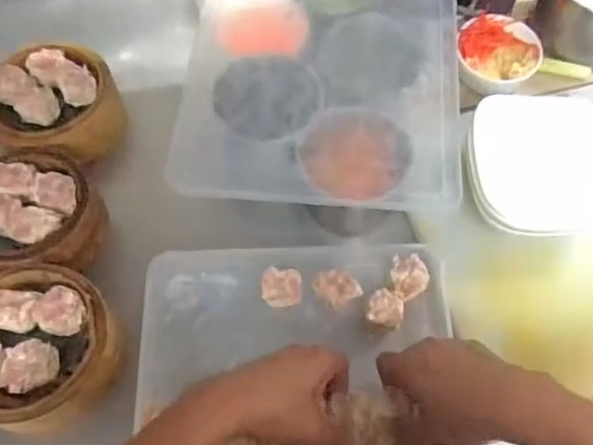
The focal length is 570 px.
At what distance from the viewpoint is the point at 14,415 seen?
51.8cm

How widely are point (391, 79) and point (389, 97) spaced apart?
0.078 ft

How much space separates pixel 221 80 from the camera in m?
0.619

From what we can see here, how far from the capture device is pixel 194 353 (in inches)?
22.66

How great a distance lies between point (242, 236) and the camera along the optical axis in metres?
0.774

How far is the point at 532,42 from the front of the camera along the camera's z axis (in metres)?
0.688

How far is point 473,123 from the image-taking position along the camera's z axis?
578 millimetres

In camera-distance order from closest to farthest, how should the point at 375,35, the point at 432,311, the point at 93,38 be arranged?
the point at 432,311, the point at 375,35, the point at 93,38

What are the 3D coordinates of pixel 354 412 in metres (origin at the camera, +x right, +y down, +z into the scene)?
(0.051, 0.167, 0.495)

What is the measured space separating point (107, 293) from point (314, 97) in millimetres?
339

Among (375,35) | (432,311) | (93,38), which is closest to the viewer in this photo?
(432,311)

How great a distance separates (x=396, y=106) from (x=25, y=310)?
412 millimetres

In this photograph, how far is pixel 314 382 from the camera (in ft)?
1.523

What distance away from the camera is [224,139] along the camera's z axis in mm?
601

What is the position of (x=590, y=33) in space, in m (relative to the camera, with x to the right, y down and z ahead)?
(0.366, -0.235, 0.685)

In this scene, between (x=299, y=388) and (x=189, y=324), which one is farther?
(x=189, y=324)

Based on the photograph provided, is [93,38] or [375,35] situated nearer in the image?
[375,35]

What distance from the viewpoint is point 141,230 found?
0.731 metres

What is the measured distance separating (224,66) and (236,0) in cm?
9.5

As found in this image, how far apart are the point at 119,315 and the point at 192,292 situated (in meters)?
0.152

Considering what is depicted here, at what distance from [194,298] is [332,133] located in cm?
22.2

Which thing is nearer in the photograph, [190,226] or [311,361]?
[311,361]

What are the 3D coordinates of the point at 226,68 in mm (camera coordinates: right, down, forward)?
(-75, -167, 624)
